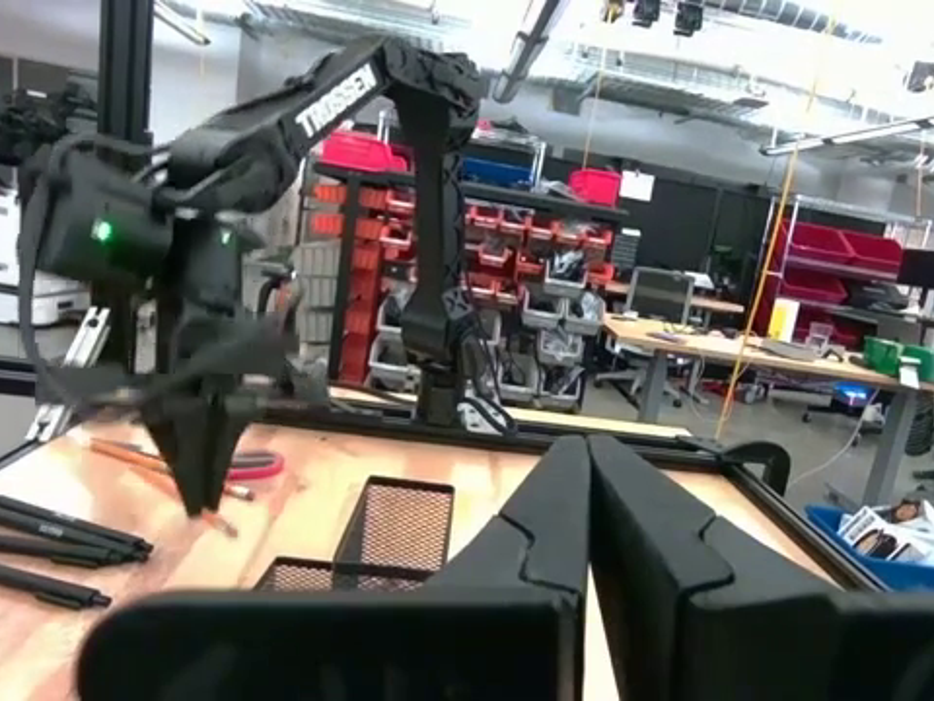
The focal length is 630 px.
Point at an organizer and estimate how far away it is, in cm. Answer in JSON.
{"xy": [397, 526], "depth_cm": 36.5}
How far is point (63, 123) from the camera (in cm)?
300.5
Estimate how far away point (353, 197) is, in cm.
240.2
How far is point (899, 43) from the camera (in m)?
3.913
